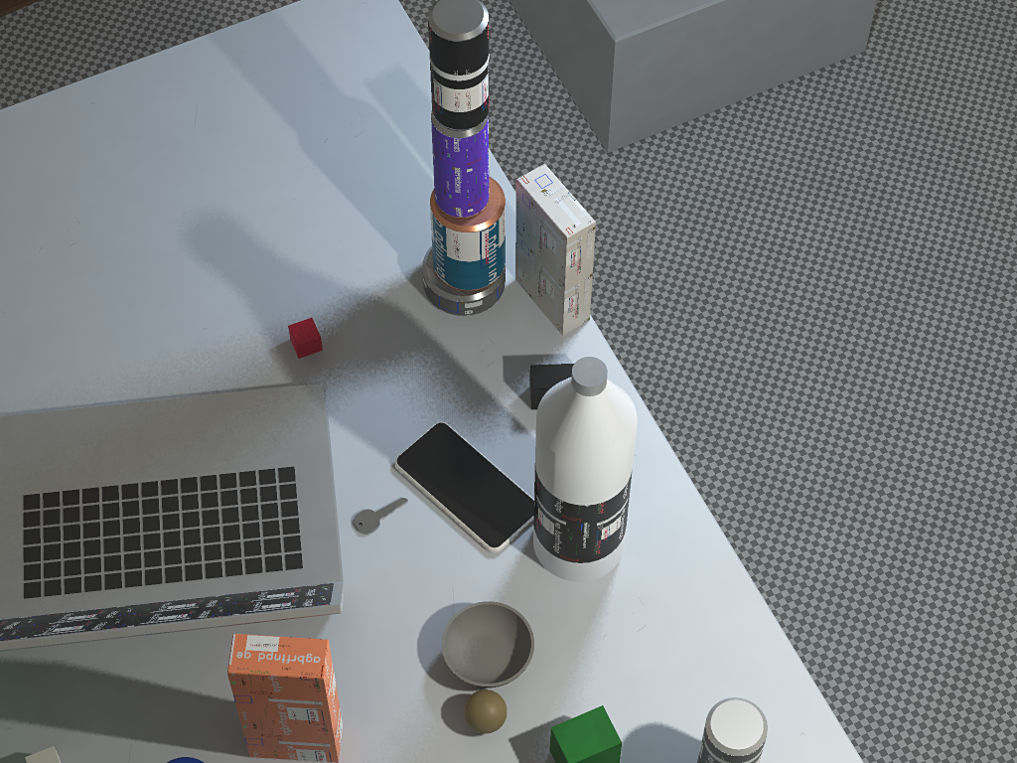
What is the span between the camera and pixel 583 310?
2.185 metres

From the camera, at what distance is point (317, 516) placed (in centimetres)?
207.9

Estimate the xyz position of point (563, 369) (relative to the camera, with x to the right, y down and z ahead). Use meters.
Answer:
(0.054, -0.012, 2.133)

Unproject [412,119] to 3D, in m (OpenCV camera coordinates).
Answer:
(-0.104, -0.284, 2.345)

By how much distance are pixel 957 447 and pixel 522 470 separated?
1011 mm

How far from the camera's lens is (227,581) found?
6.700 feet

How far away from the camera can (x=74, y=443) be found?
2120mm

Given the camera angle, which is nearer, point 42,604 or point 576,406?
point 576,406

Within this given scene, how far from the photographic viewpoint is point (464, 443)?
6.972 feet

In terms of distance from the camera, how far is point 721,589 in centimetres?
205.2

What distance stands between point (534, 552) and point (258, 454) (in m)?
0.289

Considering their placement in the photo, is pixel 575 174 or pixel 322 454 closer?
pixel 322 454

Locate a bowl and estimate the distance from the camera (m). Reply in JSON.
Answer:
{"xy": [488, 644], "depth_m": 2.018}

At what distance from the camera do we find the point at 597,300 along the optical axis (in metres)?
3.058

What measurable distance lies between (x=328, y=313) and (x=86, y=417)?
0.876ft

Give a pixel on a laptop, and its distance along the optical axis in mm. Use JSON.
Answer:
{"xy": [167, 517], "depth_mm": 2077}

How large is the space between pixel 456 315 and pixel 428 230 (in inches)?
4.44

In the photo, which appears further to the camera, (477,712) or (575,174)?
(575,174)

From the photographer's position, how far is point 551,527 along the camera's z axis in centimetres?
198.1
